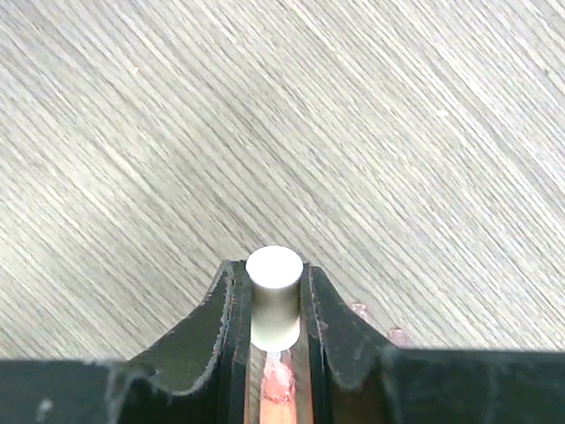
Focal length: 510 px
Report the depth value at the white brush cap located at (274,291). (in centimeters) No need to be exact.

13

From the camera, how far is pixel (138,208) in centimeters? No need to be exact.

18

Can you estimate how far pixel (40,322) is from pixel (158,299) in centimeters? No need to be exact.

4

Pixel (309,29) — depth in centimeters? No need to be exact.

18

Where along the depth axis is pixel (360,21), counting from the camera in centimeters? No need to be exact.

19

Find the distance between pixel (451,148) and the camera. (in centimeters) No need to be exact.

19

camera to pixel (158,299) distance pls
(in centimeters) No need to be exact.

18

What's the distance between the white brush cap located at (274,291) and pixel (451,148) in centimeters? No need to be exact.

10

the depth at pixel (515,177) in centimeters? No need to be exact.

19

